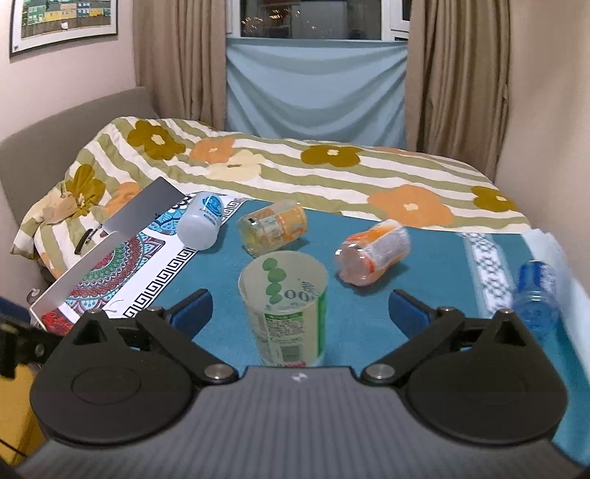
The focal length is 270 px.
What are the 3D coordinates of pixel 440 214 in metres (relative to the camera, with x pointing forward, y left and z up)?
(0.795, -0.452, 0.035)

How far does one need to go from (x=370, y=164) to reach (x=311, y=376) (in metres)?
1.12

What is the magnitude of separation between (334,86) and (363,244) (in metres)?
1.43

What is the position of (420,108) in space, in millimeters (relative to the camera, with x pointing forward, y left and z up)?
(1293, -662, 637)

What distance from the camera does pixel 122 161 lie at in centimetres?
102.6

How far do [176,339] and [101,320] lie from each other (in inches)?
1.18

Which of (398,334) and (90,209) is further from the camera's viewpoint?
(90,209)

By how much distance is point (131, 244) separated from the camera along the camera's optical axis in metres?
0.38

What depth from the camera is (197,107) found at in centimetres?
154.0

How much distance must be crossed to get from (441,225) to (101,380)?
2.795 ft

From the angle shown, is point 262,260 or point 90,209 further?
point 90,209

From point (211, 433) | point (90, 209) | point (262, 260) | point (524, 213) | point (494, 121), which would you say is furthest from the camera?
point (494, 121)

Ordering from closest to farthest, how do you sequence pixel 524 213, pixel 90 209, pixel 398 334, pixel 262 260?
pixel 262 260 < pixel 398 334 < pixel 90 209 < pixel 524 213

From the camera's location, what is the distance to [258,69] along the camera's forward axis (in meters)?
1.47

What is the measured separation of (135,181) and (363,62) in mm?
1327

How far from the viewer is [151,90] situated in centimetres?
148.2

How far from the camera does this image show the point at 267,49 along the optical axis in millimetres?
1392

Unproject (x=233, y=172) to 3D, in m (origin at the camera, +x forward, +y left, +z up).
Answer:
(1.075, 0.262, 0.217)

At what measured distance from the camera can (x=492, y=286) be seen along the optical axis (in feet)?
0.99

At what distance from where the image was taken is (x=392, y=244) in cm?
31.1

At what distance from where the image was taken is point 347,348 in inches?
9.93

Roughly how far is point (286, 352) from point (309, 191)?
773mm

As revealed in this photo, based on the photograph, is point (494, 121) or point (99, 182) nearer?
point (99, 182)
